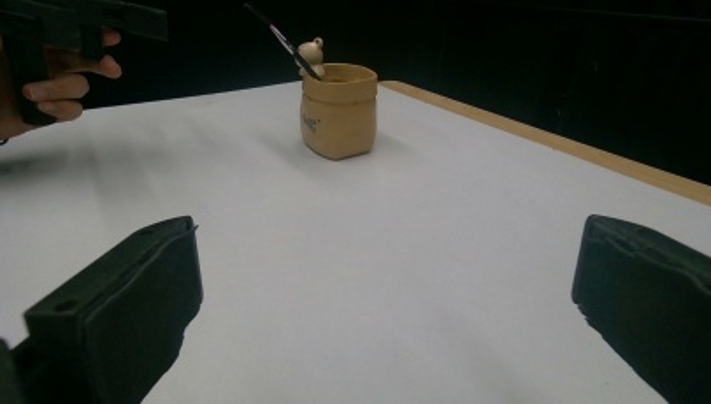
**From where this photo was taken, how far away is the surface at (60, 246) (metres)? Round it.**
approx. 0.25 metres

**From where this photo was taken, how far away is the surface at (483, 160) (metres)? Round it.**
approx. 0.39 metres

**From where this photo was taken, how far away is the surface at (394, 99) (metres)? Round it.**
approx. 0.57 metres

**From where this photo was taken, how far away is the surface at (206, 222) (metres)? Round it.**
approx. 0.28 metres

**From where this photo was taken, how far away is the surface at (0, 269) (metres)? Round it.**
approx. 0.23 metres

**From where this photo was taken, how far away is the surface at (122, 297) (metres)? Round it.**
approx. 0.06 metres

